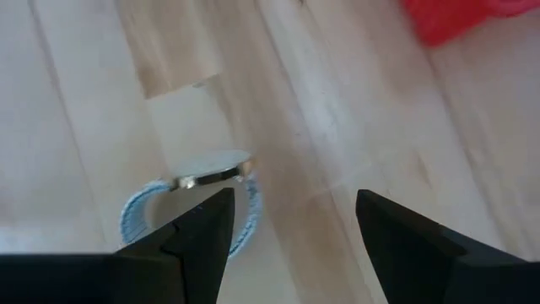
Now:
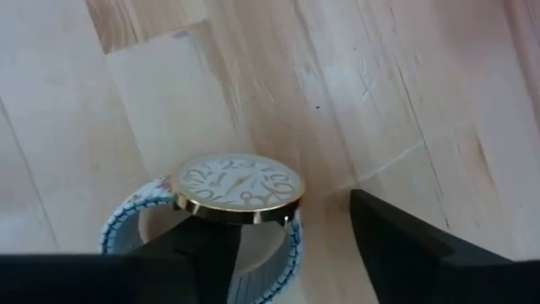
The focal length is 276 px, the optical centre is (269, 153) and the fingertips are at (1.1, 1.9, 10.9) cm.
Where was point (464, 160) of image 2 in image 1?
[409, 172]
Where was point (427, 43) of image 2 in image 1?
[375, 89]
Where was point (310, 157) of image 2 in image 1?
[292, 170]
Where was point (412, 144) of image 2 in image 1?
[369, 162]
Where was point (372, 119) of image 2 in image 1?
[339, 142]
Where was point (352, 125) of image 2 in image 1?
[323, 147]
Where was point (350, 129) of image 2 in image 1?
[322, 150]
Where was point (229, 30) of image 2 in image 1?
[233, 82]
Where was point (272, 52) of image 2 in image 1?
[264, 96]
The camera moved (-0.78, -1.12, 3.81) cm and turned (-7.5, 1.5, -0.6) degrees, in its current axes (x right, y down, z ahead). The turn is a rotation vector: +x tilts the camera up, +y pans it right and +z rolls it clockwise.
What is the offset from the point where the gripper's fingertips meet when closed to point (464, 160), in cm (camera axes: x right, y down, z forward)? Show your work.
In image 1: (409, 172)
Lens distortion: small
Without the rotation = (409, 172) rotated by (7.5, -1.5, 0.6) degrees = (400, 137)
Parallax in x = 400 − 464 = -64 px
Pixels from centre = 400 − 269 = 131 px
Depth = (focal length × move right − pixels from centre × move ahead) ÷ parallax = (276 × (-0.78) − 131 × 3.81) ÷ (-64) = (-215.28 − 499.11) ÷ (-64) = -714.39 ÷ (-64) = 11.2 cm
Right of the camera = (x − centre x) × depth ÷ focal length = (464 − 269) × 11.2 ÷ 276 = 7.9 cm
Down from the camera = (y − centre y) × depth ÷ focal length = (160 − 153) × 11.2 ÷ 276 = 0.3 cm
Offset = (right, down, depth) − fingertips = (7.9, 0.3, 11.2) − (1.1, 1.9, 10.9) = (6.8, -1.6, 0.3) cm
Would the fingertips close on that exact spot? no
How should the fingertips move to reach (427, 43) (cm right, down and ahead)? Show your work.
In image 1: (375, 89)
Lens distortion: small
Without the rotation = (375, 89) rotated by (7.5, -1.5, 0.6) degrees = (372, 51)
Parallax in x = 372 − 427 = -55 px
Pixels from centre = 372 − 269 = 103 px
Depth = (focal length × move right − pixels from centre × move ahead) ÷ parallax = (276 × (-0.78) − 103 × 3.81) ÷ (-55) = (-215.28 − 392.43) ÷ (-55) = -607.71 ÷ (-55) = 11.0 cm
Right of the camera = (x − centre x) × depth ÷ focal length = (427 − 269) × 11.0 ÷ 276 = 6.3 cm
Down from the camera = (y − centre y) × depth ÷ focal length = (43 − 153) × 11.0 ÷ 276 = -4.4 cm
Offset = (right, down, depth) − fingertips = (6.3, -4.4, 11.0) − (1.1, 1.9, 10.9) = (5.2, -6.3, 0.1) cm
Would the fingertips close on that exact spot? no
